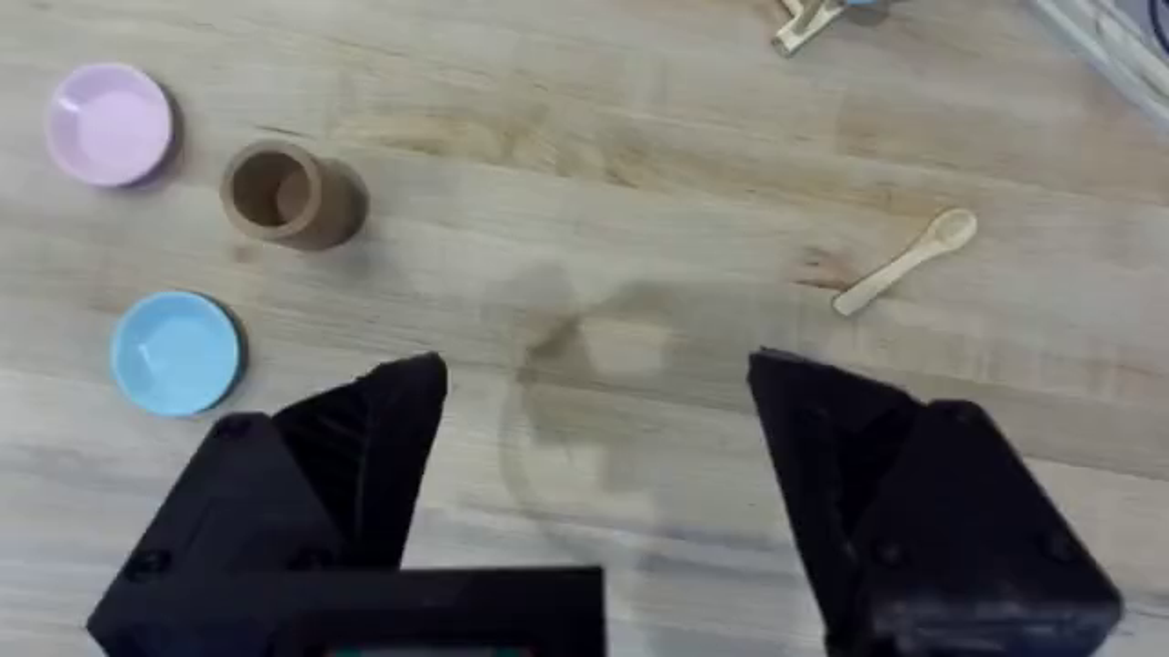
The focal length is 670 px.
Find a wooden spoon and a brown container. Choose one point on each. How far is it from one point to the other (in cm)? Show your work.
Wooden spoon: pixel (952, 229), depth ≈ 44.4 cm
Brown container: pixel (289, 194), depth ≈ 42.2 cm
Difference in the image plane ≈ 43.1 cm
Depth difference = 44.4 - 42.2 = 2.2 cm
Total distance = √(difference in the image plane² + depth difference²) = √(43.1² + 2.2²) = 43.2 cm
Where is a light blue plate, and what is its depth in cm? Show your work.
Position in the image: (176, 336)
Edges: (112, 354), (240, 354)
Span in pixels = 240 - 112 = 128 px
Real span ≈ 8.1 cm
Distance from the camera = focal length · real span / span in pixels = 670 · 8.1 / 128 = 42.4 cm
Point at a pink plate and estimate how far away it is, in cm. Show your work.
Position in the image: (112, 125)
Edges: (48, 125), (172, 125)
Span in pixels = 172 - 48 = 124 px
Real span ≈ 7.9 cm
Distance from the camera = focal length · real span / span in pixels = 670 · 7.9 / 124 = 42.7 cm
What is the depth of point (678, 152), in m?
0.44
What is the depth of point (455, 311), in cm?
43.9
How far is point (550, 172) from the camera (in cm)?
44.1
